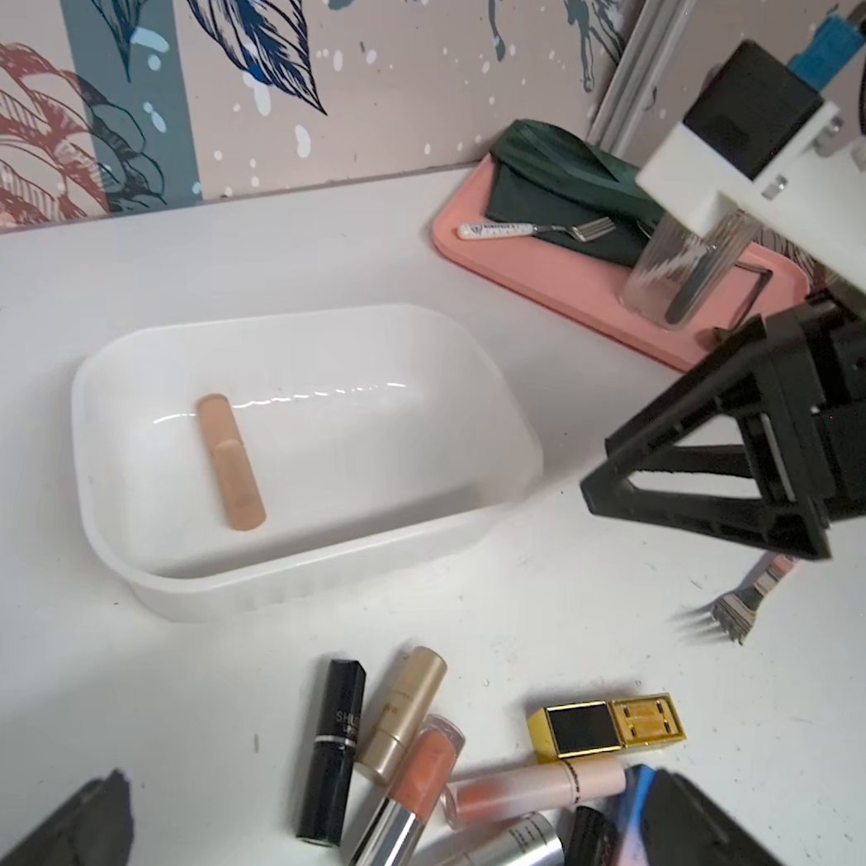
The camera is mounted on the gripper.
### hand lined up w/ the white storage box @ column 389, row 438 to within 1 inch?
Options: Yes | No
No

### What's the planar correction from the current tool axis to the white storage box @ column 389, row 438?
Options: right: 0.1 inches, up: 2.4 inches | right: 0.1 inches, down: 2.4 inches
right: 0.1 inches, down: 2.4 inches

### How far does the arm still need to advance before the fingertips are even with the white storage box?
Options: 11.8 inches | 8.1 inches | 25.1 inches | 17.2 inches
11.8 inches

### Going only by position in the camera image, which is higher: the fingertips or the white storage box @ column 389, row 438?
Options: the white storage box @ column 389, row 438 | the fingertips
the white storage box @ column 389, row 438

